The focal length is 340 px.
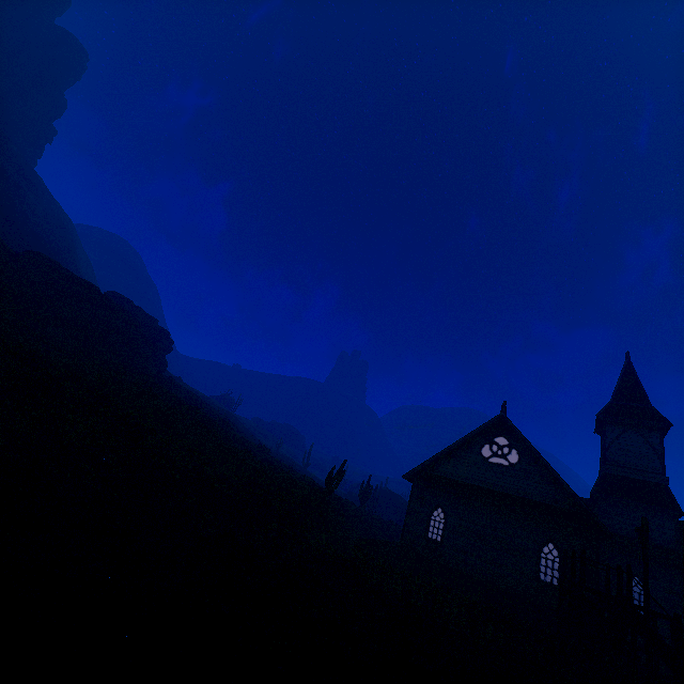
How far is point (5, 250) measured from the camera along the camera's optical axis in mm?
30000

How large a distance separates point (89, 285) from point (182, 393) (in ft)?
44.7

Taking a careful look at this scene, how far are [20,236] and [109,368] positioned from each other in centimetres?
2972

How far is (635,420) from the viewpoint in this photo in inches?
935

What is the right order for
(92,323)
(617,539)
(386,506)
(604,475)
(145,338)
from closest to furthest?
(617,539), (604,475), (92,323), (145,338), (386,506)

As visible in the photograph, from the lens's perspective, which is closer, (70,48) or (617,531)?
(617,531)

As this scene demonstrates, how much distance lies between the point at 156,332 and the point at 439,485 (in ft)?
118

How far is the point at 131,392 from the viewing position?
66.2 ft

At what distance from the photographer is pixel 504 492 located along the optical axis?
20.2 metres

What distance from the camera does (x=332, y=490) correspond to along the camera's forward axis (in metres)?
20.8

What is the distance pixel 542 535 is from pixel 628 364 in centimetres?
1720

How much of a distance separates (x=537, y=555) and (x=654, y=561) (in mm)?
7744

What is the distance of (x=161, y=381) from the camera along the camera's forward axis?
33.7 m

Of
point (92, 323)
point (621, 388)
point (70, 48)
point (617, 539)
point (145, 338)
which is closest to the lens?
point (617, 539)

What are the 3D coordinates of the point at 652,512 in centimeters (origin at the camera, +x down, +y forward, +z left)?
(1051, 2109, -1915)

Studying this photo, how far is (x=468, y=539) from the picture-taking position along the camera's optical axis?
19938mm

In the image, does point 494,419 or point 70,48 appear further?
point 70,48

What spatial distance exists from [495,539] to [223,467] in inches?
612

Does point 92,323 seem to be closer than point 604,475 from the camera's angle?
No

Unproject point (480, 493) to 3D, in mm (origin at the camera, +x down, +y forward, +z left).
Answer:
(9106, 20594, -8334)

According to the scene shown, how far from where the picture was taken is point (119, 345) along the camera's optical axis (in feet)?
95.9

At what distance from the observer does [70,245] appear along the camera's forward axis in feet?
172

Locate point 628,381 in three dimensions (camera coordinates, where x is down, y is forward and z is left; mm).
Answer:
(2998, 26281, -22052)
